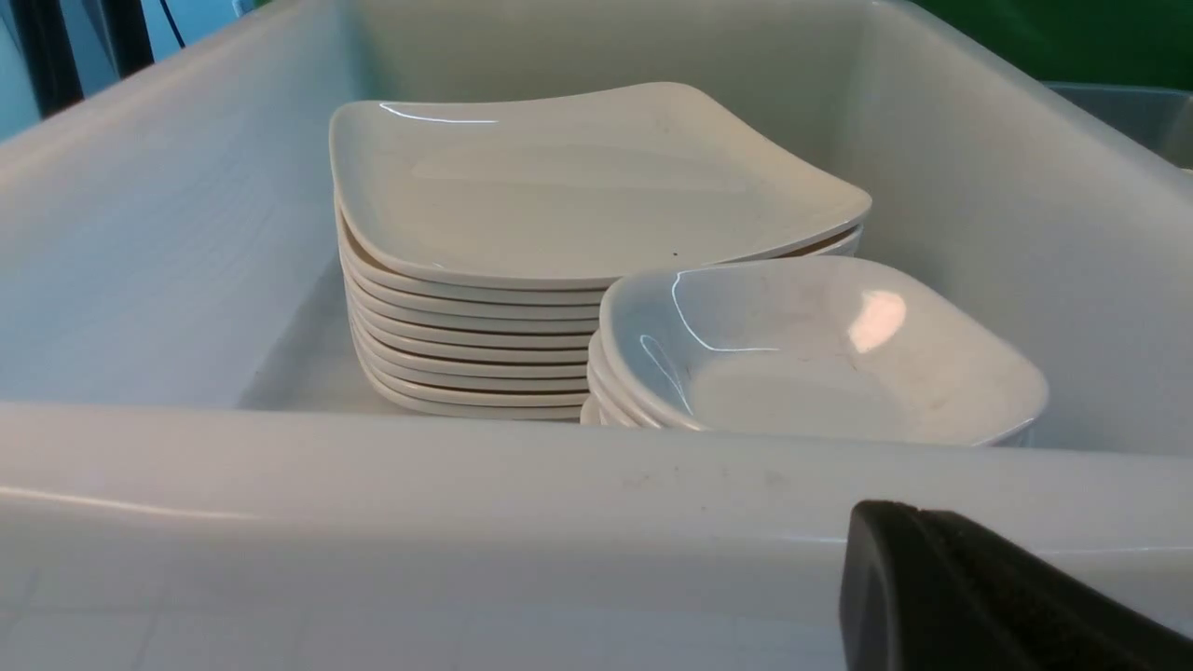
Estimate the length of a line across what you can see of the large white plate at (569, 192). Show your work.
Actual size: about 24.5 cm
Opposite edges: (341, 204), (825, 173)
Size in pixels = sqrt((825 - 341)^2 + (204 - 173)^2) = 485 px
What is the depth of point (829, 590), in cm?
13.3
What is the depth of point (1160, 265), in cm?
26.0
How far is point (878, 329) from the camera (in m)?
0.300
